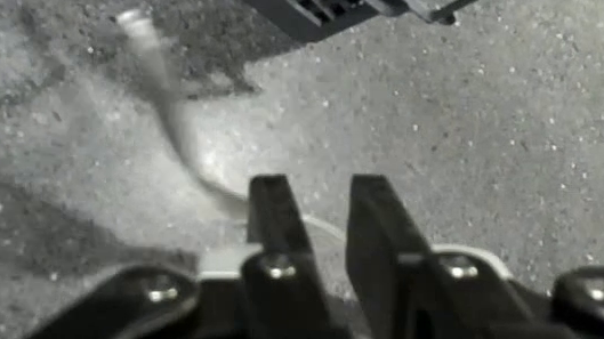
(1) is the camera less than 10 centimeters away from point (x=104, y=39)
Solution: no
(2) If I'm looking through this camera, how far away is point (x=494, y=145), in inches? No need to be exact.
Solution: 14 inches
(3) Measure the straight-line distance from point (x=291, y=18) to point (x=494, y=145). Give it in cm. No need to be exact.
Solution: 11 centimeters
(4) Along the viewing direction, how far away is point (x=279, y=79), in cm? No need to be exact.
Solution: 29 centimeters
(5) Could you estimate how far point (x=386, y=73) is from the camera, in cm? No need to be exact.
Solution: 32 centimeters
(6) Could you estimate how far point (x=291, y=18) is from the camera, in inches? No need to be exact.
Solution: 11 inches
